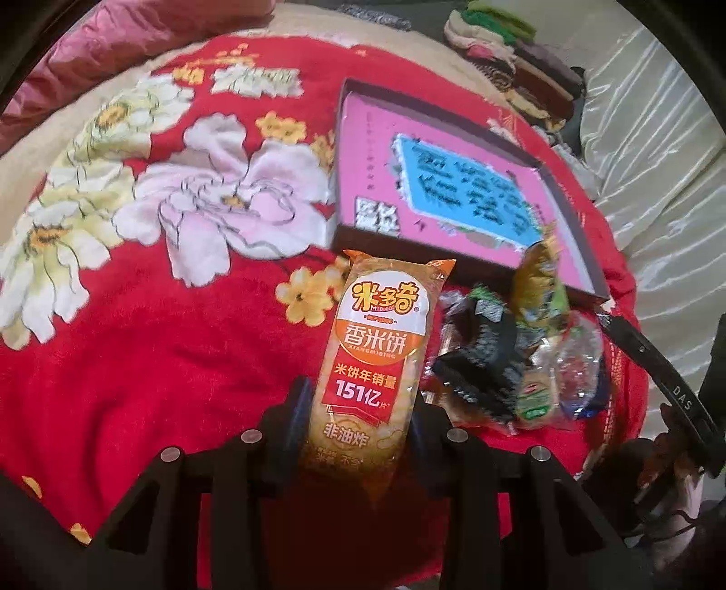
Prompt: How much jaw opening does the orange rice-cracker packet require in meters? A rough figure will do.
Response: 0.04 metres

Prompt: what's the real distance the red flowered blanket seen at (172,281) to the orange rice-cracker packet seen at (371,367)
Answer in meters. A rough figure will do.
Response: 0.11 metres

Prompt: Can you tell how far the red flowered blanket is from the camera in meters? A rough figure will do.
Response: 0.12 metres

